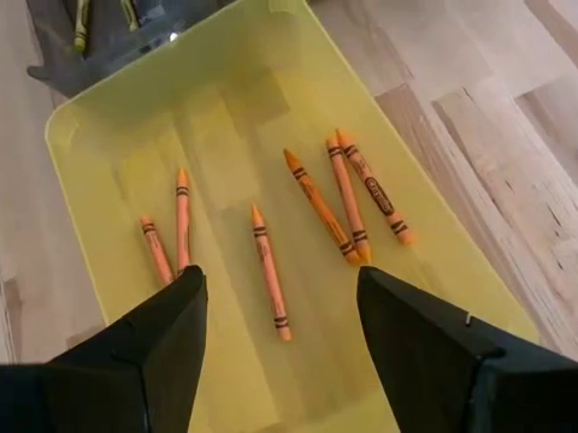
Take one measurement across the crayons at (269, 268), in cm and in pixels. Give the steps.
Real size: about 9.3 cm
Opposite edges: (254, 204), (286, 340)
Size in pixels = sqrt((286 - 254)^2 + (340 - 204)^2) = 140 px
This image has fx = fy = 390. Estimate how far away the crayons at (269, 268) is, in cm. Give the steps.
Distance = focal length * real size / size in pixels = 390 * 9.3 / 140 = 25.9 cm
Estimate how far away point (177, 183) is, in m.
0.29
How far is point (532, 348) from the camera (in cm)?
6.4
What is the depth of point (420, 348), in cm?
7.4
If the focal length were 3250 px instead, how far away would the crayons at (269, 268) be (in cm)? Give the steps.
Distance = focal length * real size / size in pixels = 3250 * 9.3 / 140 = 215.9 cm
